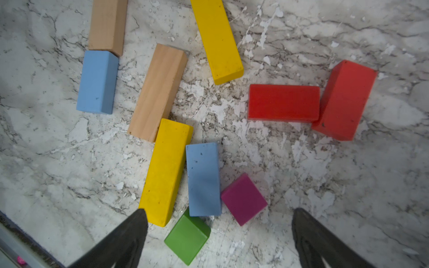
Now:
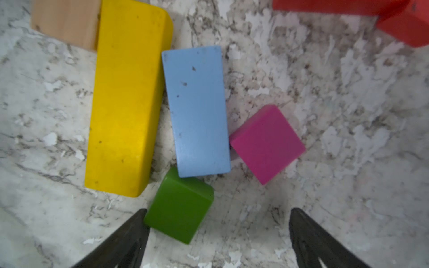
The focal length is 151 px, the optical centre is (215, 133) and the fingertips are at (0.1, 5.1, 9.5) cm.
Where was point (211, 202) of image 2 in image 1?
[208, 236]
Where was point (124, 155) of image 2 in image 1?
[160, 199]
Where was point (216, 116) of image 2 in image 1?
[212, 180]
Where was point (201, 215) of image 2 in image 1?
[200, 245]
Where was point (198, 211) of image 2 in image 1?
[199, 240]
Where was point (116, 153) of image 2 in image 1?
[156, 198]
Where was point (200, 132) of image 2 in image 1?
[203, 189]
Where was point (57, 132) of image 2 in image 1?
[124, 182]
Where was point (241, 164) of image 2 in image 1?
[228, 210]
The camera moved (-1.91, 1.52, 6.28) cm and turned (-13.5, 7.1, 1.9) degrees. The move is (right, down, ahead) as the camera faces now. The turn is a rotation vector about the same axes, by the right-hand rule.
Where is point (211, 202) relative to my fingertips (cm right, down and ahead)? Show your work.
Match in image 1: (208, 236)
Lens distortion: small
With the camera's turn undone = (208, 236) rotated by (13.5, -7.1, -1.9) degrees = (193, 192)
Shift in x = 193 - 211 = -18 px
Pixels from centre = 193 - 215 = -22 px
Depth = (focal length * move right - pixels from centre * move ahead) / shift = (151 * (-1.91) - (-22) * 6.28) / (-18) = (-288.41 - (-138.16)) / (-18) = -150.25 / (-18) = 8.3 cm
Right of the camera ≈ -0.2 cm
Down from the camera ≈ 3.6 cm
Offset = (right, down, depth) - fingertips = (-0.2, 3.6, 8.3) - (0.1, 5.1, 9.5) = (-0.3, -1.5, -1.2) cm
Between the fingers? no
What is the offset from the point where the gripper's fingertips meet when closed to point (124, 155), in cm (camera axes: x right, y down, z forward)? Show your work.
Match in image 1: (160, 199)
Lens distortion: small
With the camera's turn undone = (160, 199) rotated by (13.5, -7.1, -1.9) degrees = (144, 164)
Shift in x = 144 - 124 = 20 px
Pixels from centre = 144 - 215 = -71 px
Depth = (focal length * move right - pixels from centre * move ahead) / shift = (151 * (-1.91) - (-71) * 6.28) / 20 = (-288.41 - (-445.88)) / 20 = 157.47 / 20 = 7.9 cm
Right of the camera = (x - centre x) * depth / focal length = (124 - 215) * 7.9 / 151 = -4.8 cm
Down from the camera = (y - centre y) * depth / focal length = (155 - 133) * 7.9 / 151 = 1.2 cm
Offset = (right, down, depth) - fingertips = (-4.8, 1.2, 7.9) - (0.1, 5.1, 9.5) = (-4.9, -3.9, -1.6) cm
Between the fingers? no
